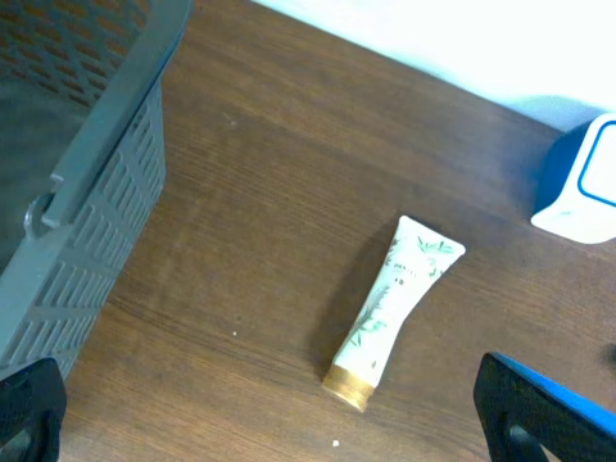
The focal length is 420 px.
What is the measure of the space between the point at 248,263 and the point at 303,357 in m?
0.117

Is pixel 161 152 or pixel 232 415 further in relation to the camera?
pixel 232 415

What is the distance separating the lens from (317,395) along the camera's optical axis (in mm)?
440

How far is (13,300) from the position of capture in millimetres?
179

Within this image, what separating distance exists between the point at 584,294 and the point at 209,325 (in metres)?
0.442

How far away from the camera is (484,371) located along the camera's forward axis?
0.094 meters

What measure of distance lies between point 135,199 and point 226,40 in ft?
0.911

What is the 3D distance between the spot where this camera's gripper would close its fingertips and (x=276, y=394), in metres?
0.365

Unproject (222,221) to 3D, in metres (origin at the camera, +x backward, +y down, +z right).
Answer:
(-0.465, -0.011, -0.097)

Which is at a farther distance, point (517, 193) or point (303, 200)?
point (517, 193)

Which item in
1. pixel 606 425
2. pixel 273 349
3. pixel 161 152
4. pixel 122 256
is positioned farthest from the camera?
pixel 273 349

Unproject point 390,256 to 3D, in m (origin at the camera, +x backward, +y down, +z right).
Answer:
(-0.471, 0.028, 0.090)

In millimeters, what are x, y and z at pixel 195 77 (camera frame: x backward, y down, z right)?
(-500, -188, -138)

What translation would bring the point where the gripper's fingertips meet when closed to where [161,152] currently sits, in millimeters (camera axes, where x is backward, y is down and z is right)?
(-273, -106, -125)

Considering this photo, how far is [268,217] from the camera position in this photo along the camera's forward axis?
18.74 inches

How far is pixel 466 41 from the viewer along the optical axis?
19.65 inches

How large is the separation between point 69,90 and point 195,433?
1.269 feet

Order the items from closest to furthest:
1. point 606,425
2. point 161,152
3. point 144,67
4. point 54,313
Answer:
point 606,425
point 144,67
point 54,313
point 161,152

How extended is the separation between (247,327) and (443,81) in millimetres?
401

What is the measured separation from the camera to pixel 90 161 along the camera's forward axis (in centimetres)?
18.9

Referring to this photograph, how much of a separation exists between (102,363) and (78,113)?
0.279 metres

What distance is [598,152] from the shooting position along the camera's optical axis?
1.562 ft

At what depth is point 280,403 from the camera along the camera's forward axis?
1.415ft

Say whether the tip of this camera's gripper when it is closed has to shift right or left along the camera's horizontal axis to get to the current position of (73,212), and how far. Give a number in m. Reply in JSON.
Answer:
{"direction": "left", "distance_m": 0.103}

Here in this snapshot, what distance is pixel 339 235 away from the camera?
0.486 meters

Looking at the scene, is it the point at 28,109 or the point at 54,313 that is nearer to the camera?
the point at 54,313

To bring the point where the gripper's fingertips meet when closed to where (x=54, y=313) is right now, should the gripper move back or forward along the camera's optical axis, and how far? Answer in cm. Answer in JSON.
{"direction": "forward", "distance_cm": 16.3}
